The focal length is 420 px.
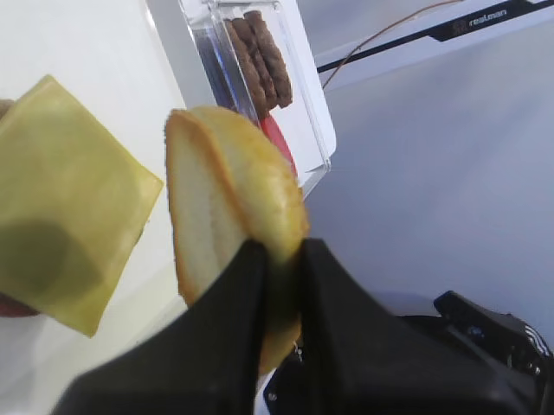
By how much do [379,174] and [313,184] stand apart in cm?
124.5

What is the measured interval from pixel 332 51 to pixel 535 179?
0.864 meters

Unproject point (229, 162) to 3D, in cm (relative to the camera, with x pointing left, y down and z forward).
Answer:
(1.3, -0.7, 11.4)

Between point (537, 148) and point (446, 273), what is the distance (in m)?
0.574

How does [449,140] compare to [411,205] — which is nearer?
[449,140]

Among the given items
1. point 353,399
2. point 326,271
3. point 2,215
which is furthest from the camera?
point 2,215

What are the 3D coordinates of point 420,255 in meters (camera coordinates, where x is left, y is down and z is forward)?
(-0.562, 0.269, 1.684)

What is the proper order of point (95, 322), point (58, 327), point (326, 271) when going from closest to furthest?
point (326, 271)
point (95, 322)
point (58, 327)

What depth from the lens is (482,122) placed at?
1.423 meters

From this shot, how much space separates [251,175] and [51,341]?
17.0cm

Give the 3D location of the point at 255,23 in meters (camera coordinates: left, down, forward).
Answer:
(0.019, -0.142, 0.369)

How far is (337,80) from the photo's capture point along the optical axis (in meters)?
1.089

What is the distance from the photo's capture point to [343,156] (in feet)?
5.464

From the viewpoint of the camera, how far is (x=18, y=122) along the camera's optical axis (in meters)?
0.178

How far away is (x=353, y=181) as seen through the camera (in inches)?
66.48

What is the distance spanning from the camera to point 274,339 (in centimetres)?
11.8

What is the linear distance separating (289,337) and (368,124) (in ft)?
4.987

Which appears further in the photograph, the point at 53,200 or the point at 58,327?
the point at 58,327

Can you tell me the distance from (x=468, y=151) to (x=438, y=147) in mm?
98

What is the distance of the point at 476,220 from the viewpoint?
1546 millimetres

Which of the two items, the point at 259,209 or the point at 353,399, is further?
the point at 259,209

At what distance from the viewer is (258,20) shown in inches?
14.65

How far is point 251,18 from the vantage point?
14.58 inches
